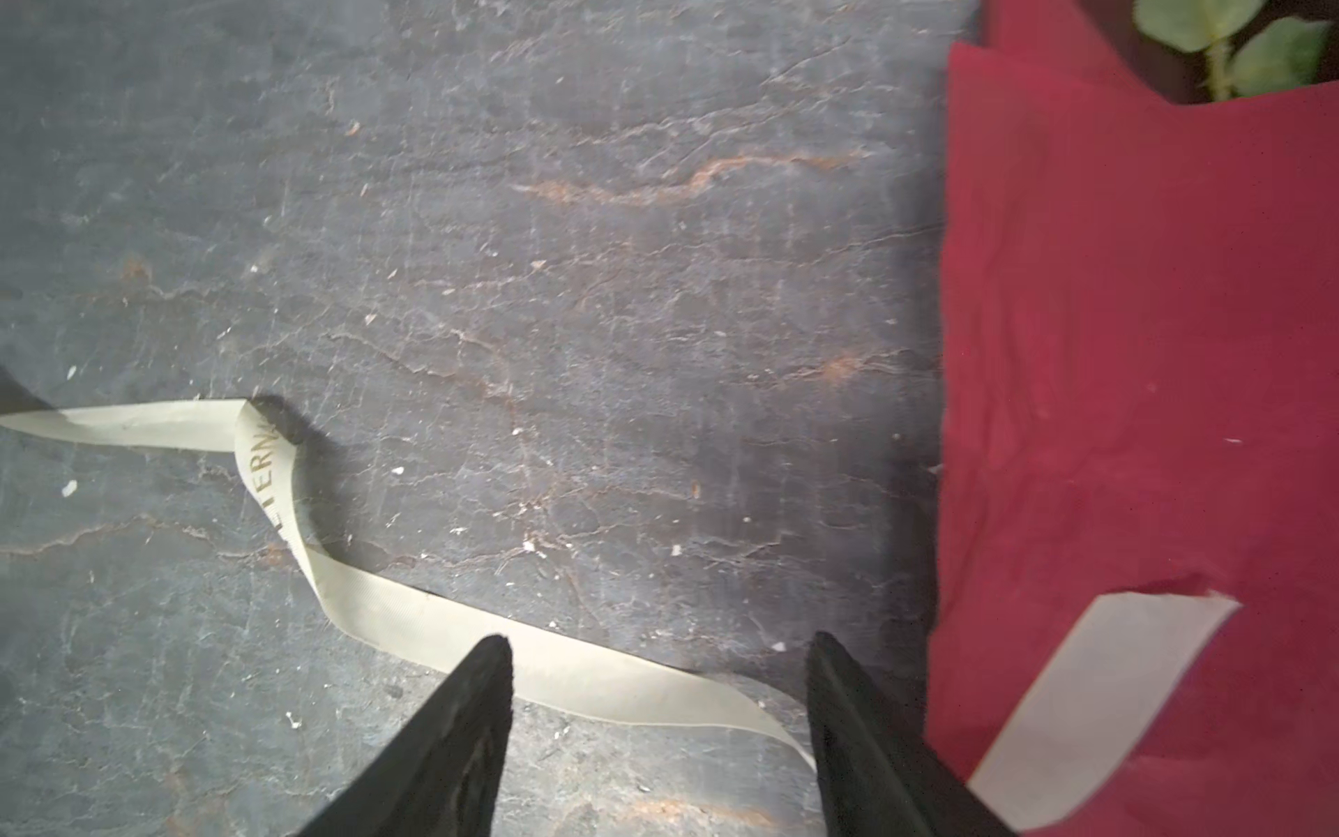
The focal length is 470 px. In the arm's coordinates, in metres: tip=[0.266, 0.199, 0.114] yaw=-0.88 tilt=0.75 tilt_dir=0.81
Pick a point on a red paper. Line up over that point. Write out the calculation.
Red paper: at (1141, 248)
Where the gripper would land: (680, 604)
Gap right in the picture ≈ 0.184 m
Gap up in the picture ≈ 0.127 m
Picture right, in the arm's axes = (cos(yaw), sin(yaw)) = (cos(-0.88), sin(-0.88)) = (0.637, -0.771)
Picture up, in the arm's axes = (-sin(yaw), cos(yaw)) = (0.771, 0.637)
Move = gap right · picture right + gap up · picture up = 0.184 · (0.637, -0.771) + 0.127 · (0.771, 0.637) = (0.215, -0.061) m
Goal = tip + move = (0.266, 0.199) + (0.215, -0.061) = (0.481, 0.138) m
Distance to move = √(0.215² + (-0.061)²) = 0.223 m
Lined up before the move (within 0.02 m)? 0.223 ≥ 0.02, so no
